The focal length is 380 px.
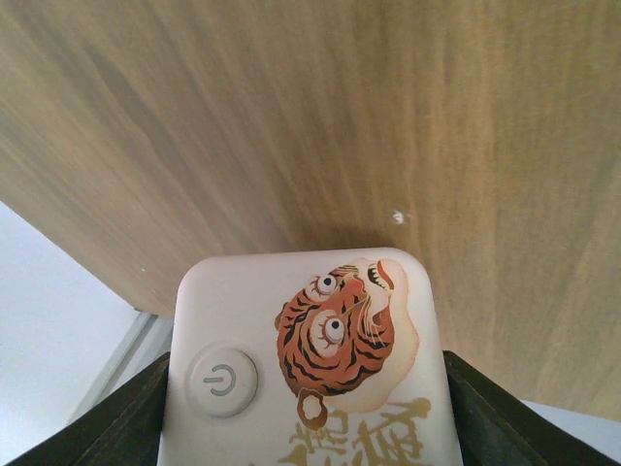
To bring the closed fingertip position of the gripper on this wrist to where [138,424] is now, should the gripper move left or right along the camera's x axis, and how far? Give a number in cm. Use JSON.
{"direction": "left", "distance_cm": 3.1}

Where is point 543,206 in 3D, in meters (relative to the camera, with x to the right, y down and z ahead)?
(0.046, -0.006, 0.074)

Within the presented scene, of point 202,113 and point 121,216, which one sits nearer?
point 202,113

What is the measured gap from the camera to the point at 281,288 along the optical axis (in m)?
0.08

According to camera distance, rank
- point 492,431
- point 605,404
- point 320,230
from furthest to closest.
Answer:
1. point 605,404
2. point 320,230
3. point 492,431

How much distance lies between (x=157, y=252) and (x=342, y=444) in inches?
4.76

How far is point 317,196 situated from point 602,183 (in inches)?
2.28

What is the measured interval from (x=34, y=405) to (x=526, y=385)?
25.3 cm

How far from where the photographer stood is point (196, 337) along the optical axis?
80mm

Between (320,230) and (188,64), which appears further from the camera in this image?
(320,230)

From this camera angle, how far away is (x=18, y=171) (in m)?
0.15

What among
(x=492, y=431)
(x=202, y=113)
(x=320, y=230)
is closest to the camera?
(x=492, y=431)

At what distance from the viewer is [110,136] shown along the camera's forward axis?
107 millimetres

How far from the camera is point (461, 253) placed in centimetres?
9.4

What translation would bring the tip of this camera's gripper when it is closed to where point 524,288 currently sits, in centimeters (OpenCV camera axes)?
(5.4, -2.1, 0.1)

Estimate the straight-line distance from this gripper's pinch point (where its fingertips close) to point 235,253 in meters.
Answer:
0.06

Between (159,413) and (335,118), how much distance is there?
0.07 m

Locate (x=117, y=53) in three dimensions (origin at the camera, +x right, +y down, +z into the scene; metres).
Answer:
(-0.042, -0.040, 0.082)

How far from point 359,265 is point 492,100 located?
40mm

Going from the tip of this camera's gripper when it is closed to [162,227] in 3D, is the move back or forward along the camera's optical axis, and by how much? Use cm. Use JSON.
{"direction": "forward", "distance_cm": 4.6}

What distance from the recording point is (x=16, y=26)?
8.6 cm

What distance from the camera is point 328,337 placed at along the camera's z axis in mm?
76

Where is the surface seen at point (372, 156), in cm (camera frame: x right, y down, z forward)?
(1.3, -1.7, 8.0)

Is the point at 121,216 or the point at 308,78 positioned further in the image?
the point at 121,216

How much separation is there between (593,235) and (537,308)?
0.03m

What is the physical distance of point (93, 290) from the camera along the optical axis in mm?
244

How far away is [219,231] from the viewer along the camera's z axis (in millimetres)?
129
